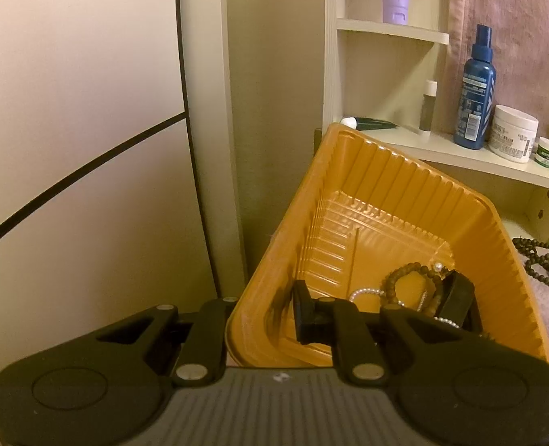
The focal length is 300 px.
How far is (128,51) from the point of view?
0.282 m

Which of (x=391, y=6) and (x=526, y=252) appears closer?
(x=391, y=6)

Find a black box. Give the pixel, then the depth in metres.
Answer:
[455, 296], 0.198 metres

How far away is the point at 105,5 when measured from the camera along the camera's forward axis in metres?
0.223

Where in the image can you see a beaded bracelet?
[405,280]

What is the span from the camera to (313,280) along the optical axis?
0.216 m

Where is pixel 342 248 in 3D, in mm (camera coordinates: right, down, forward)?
(58, 22, 254)

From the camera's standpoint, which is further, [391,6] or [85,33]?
[391,6]

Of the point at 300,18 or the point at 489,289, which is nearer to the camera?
the point at 489,289

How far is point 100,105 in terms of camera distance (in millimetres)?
272

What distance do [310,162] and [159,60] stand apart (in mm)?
279

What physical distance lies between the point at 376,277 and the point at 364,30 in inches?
9.46

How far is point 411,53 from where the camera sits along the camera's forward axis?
0.317m

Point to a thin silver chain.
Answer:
[362, 292]

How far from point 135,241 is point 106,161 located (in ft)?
0.392

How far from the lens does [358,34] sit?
327mm

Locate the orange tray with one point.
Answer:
(373,183)

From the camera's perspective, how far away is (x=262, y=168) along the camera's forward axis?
508 mm

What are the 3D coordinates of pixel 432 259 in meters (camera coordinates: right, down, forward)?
(0.162, 0.038, 0.278)

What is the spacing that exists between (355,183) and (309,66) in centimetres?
19.7

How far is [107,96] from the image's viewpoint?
276 mm
